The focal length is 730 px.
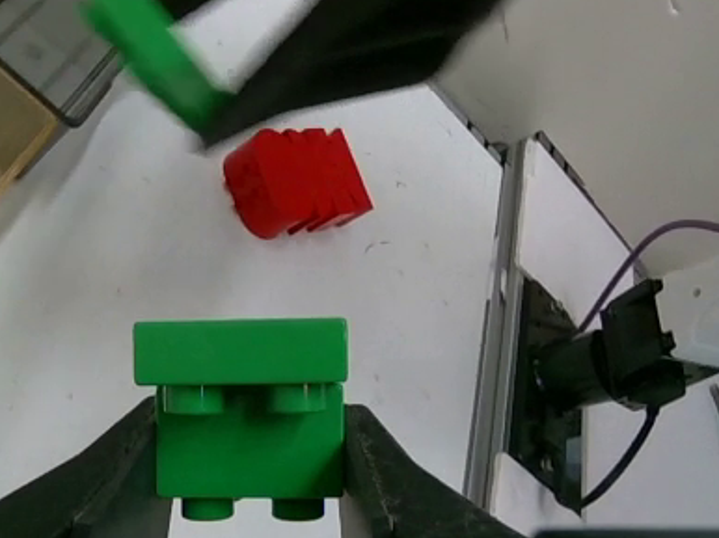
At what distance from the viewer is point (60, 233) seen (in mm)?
367

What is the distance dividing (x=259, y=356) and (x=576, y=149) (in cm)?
80.9

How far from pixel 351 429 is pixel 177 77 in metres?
0.08

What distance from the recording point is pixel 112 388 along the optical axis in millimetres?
357

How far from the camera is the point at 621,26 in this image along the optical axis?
29.51 inches

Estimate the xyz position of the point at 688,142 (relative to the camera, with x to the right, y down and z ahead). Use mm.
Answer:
(346, -132, 827)

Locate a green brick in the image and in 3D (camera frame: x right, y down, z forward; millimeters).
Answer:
[239,395], at (-20, 21, 118)

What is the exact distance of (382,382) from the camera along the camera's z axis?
0.52 m

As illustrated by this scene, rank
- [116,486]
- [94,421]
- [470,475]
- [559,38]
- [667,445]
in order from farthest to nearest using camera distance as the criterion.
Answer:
[667,445] → [559,38] → [470,475] → [94,421] → [116,486]

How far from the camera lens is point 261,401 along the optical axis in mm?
117

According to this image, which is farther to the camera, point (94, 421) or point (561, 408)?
point (561, 408)

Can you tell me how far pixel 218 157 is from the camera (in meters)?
0.48

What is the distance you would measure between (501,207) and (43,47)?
1.567ft

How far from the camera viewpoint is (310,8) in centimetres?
17.8

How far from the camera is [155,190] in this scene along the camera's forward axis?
0.43m

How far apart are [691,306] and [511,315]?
0.530 feet

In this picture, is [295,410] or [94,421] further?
[94,421]

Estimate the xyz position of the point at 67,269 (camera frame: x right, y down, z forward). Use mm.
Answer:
(-149, 0, 363)
